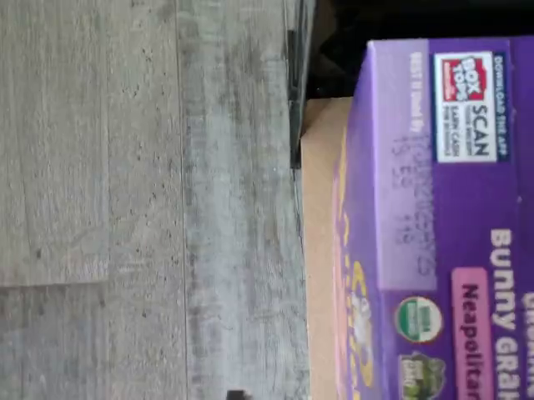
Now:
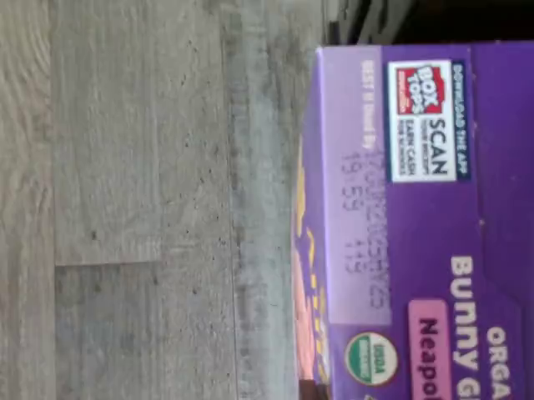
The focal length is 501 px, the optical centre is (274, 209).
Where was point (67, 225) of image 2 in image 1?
[11, 243]
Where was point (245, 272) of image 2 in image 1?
[199, 293]
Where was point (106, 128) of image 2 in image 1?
[54, 141]
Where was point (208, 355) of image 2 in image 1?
[157, 383]
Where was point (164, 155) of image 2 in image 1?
[115, 169]
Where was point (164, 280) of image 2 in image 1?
[112, 302]
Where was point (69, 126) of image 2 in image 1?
[16, 139]
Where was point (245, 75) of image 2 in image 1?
[201, 85]
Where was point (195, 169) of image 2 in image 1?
[147, 184]
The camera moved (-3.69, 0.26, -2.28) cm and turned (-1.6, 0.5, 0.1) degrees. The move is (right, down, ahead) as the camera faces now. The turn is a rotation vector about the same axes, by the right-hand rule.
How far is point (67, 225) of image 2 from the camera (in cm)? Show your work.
Same point in image 1: (11, 243)
Lens distortion: small
Corrected for the turn = (11, 243) rotated by (1.6, -0.5, -0.1) degrees = (6, 230)
Parallax in x = 6 - 67 = -61 px
Pixels from centre = 6 - 274 = -268 px
Depth = (focal length * move right - pixels from centre * move ahead) / parallax = (501 * (-3.69) - (-268) * (-2.28)) / (-61) = (-1848.69 - 611.04) / (-61) = -2459.73 / (-61) = 40.3 cm
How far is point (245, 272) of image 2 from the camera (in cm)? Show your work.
Same point in image 1: (199, 293)
Lens distortion: small
Corrected for the turn = (199, 293) rotated by (1.6, -0.5, -0.1) degrees = (195, 279)
Parallax in x = 195 - 245 = -50 px
Pixels from centre = 195 - 274 = -79 px
Depth = (focal length * move right - pixels from centre * move ahead) / parallax = (501 * (-3.69) - (-79) * (-2.28)) / (-50) = (-1848.69 - 180.12) / (-50) = -2028.81 / (-50) = 40.6 cm
